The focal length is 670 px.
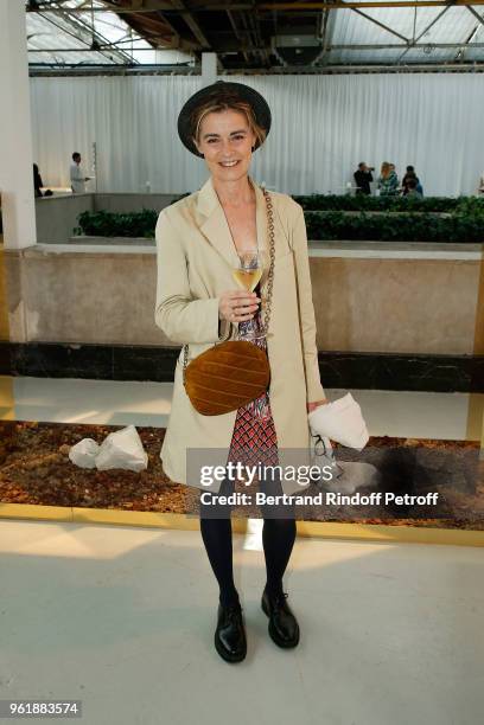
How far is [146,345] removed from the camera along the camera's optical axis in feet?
17.0

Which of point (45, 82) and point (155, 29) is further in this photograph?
point (45, 82)

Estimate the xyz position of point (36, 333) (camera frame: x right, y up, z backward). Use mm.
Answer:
(-1611, 228, -5246)

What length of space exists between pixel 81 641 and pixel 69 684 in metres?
0.20

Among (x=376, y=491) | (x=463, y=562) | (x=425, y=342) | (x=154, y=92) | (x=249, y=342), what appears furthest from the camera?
(x=154, y=92)

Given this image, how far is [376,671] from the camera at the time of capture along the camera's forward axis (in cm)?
201

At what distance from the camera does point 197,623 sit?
2.23 meters

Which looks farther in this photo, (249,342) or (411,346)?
(411,346)

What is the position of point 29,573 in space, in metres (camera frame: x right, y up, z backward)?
(-0.80, -0.80, -2.52)

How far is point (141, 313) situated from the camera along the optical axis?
5.14m

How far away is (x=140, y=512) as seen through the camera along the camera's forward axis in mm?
2930

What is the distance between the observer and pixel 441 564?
2.63 metres

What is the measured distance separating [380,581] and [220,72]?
17.7m

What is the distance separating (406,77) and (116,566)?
18.8m

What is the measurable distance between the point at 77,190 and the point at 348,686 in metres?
14.0

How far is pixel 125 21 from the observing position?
14.5m

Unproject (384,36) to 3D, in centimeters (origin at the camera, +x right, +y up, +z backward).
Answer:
(340, 778, -1596)

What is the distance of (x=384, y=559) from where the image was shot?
8.73ft

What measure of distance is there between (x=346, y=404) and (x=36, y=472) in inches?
80.1

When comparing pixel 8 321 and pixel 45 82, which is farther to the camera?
pixel 45 82

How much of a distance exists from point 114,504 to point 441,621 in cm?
153

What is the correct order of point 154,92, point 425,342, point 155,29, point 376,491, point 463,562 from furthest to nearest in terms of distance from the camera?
1. point 154,92
2. point 155,29
3. point 425,342
4. point 376,491
5. point 463,562

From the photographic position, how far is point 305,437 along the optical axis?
1.99 metres
